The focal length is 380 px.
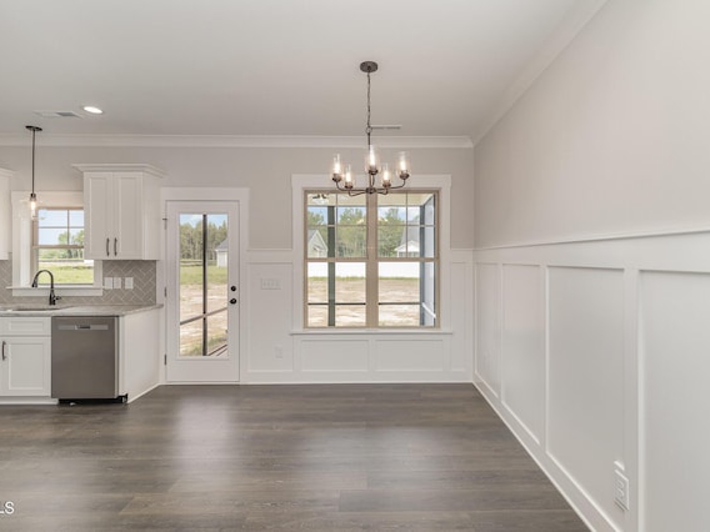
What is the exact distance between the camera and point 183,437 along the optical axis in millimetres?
3083

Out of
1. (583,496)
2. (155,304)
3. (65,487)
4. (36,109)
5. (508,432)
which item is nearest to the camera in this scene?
(583,496)

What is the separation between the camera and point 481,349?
396 centimetres

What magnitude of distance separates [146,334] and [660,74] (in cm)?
461

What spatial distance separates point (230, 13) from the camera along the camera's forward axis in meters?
2.16

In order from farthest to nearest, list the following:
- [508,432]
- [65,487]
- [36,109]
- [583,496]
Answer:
[36,109] > [508,432] > [65,487] > [583,496]

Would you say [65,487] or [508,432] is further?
[508,432]

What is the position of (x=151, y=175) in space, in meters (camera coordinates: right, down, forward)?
(-2.16, -0.97, 4.22)

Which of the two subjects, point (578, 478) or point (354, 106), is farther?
point (354, 106)

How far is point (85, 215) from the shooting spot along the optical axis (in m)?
4.06

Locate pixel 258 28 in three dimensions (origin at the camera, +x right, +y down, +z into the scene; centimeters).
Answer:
(-56, -140, 229)

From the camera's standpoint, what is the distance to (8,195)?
4.37 meters

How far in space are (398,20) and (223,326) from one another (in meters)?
3.52

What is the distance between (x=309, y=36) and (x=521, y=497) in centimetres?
304

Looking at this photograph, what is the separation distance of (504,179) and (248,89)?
7.36 ft

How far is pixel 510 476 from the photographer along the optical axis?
2.43 m

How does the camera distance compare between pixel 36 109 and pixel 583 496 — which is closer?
pixel 583 496

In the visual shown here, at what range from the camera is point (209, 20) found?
2229 mm

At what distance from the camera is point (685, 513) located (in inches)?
53.8

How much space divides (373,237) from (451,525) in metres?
2.96

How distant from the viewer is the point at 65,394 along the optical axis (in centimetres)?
378

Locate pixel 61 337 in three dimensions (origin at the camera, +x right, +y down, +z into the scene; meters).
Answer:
(-2.77, 0.68, 3.78)

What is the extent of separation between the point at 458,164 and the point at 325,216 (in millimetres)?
1628
